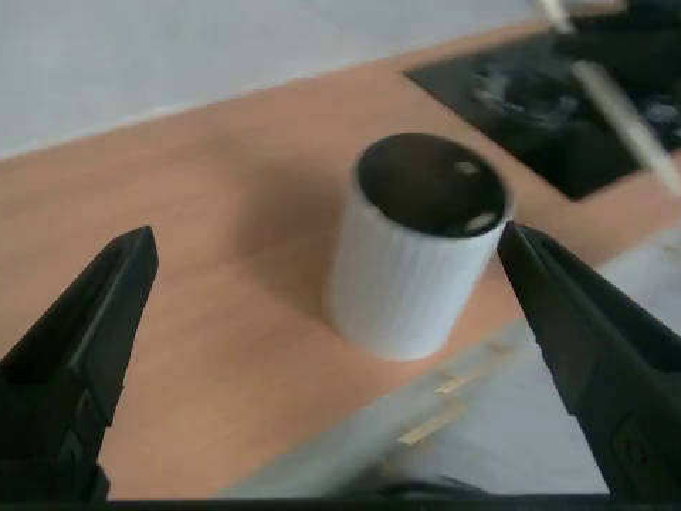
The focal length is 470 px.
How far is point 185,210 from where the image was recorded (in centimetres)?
60.8

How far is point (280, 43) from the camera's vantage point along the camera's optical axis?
0.805 m

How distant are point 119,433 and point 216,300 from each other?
0.567 ft

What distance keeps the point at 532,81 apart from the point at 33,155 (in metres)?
0.904

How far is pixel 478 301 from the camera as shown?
22.66 inches

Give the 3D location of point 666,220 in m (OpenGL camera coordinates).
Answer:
(0.494, 0.053, -0.747)

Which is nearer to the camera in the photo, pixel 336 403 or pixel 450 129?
pixel 336 403

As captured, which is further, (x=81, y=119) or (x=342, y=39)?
(x=342, y=39)

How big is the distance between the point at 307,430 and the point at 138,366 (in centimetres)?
18.6

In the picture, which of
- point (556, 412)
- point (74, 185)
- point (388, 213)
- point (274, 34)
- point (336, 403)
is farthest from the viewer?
point (556, 412)

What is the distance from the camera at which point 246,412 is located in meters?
0.451

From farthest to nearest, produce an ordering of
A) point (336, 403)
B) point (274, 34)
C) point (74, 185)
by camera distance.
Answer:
point (274, 34) > point (74, 185) > point (336, 403)

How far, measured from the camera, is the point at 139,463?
16.00 inches

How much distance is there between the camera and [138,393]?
445mm

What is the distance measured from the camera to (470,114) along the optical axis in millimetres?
842

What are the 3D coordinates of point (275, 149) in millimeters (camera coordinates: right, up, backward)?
(-100, 164, -712)

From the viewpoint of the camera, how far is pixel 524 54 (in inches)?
40.42

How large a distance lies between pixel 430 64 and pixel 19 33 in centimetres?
70.8

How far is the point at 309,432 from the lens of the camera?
1.472 feet

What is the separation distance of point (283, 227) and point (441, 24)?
0.687 meters

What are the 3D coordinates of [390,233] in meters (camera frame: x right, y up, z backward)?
(0.039, 0.018, -0.372)

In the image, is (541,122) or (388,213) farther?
(541,122)

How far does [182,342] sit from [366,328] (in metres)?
0.199
